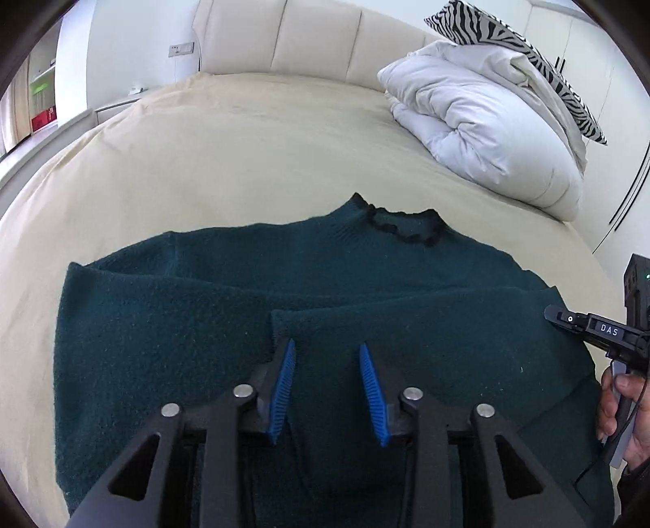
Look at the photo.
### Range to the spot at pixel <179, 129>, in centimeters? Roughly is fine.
Approx. 28 centimeters

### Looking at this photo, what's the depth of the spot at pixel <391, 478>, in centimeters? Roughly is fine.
Approx. 9 centimeters

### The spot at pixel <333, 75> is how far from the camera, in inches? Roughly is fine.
Approx. 42 inches

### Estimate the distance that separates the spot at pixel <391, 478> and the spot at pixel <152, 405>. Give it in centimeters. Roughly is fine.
Approx. 11 centimeters

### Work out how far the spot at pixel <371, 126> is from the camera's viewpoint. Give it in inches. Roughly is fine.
Approx. 20 inches

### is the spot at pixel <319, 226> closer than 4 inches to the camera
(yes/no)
No

